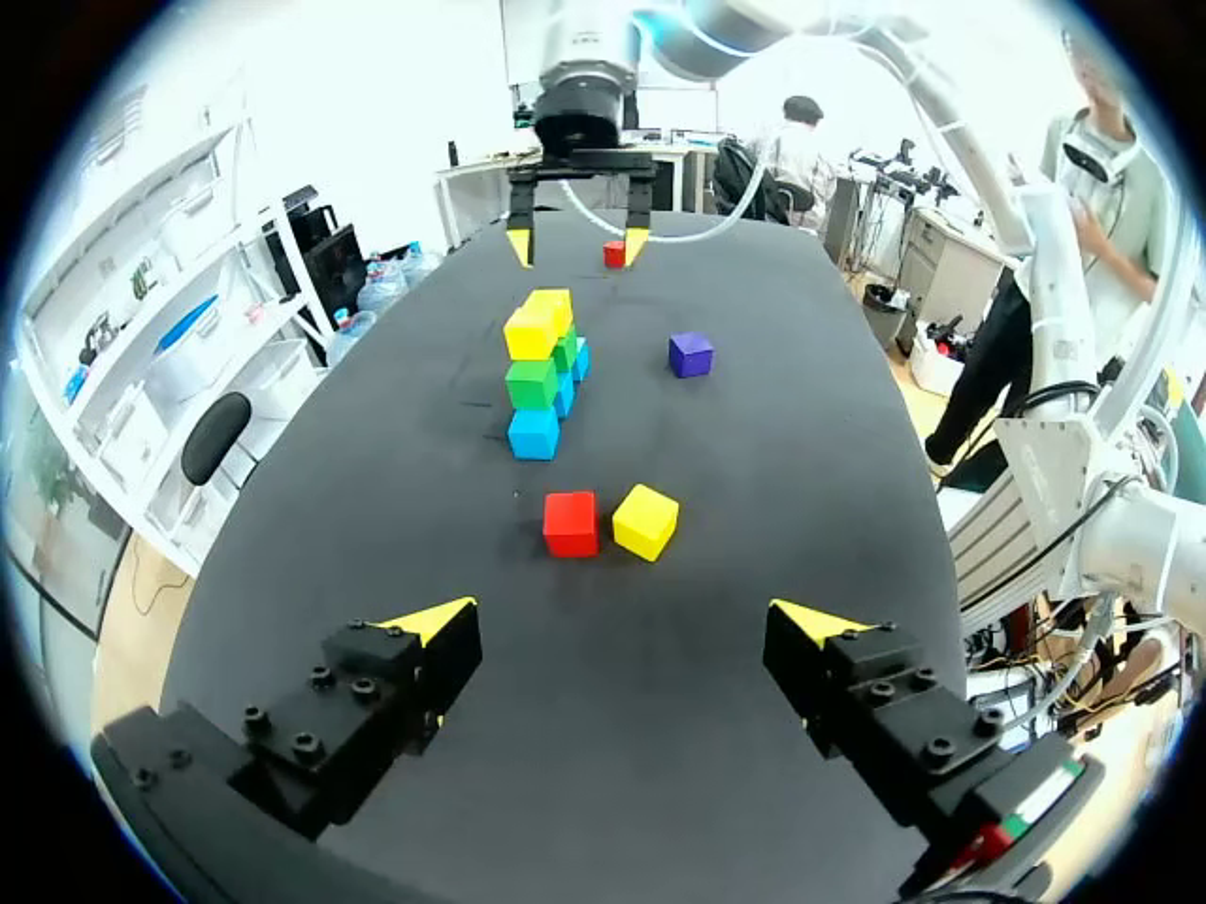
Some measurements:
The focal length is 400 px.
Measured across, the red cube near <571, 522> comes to 3.2cm.
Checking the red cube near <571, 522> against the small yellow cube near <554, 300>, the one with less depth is the red cube.
